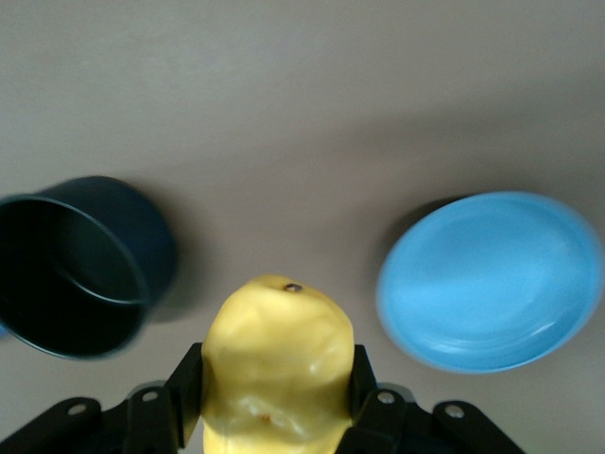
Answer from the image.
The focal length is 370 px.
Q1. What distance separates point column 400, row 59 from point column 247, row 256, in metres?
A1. 0.240m

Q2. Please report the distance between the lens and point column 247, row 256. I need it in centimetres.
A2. 39.3cm

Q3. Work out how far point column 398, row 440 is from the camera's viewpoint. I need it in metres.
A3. 0.094m

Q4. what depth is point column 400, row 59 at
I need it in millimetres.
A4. 304mm

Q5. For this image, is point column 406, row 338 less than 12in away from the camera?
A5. no

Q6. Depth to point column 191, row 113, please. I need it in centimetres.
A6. 34.3cm

